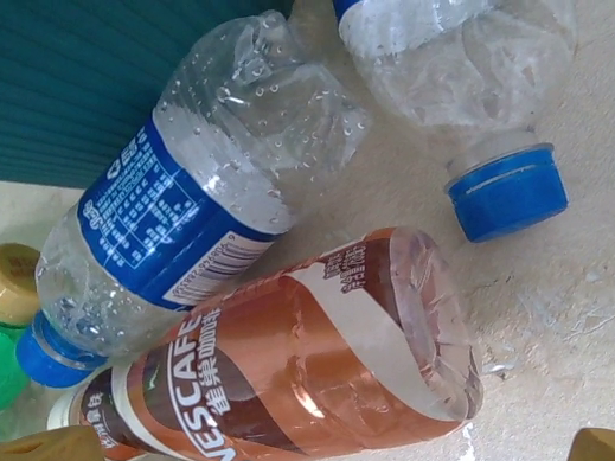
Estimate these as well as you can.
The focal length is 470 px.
Operator: After swapping the brown Nescafe bottle at (340, 354) with the blue cap at (517, 190), is the brown Nescafe bottle at (340, 354) on the left or right side of the blue cap at (517, 190), as seen by the camera?
Robot: right
Operator: If the picture were mirrored vertically, on which side of the blue cap at (517, 190) would the brown Nescafe bottle at (340, 354) show up, right or left?
Robot: left
